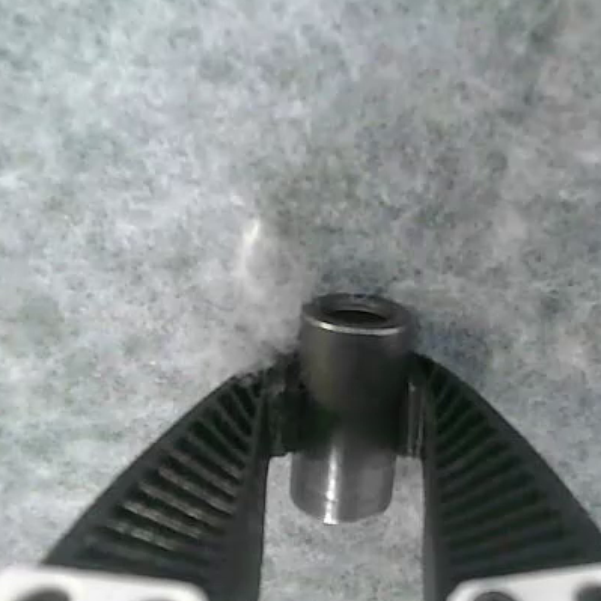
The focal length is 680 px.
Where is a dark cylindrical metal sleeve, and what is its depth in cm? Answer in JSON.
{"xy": [356, 336], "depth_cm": 10.4}
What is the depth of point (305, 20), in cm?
10.3
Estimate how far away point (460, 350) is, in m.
0.12
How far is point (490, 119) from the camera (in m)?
0.11
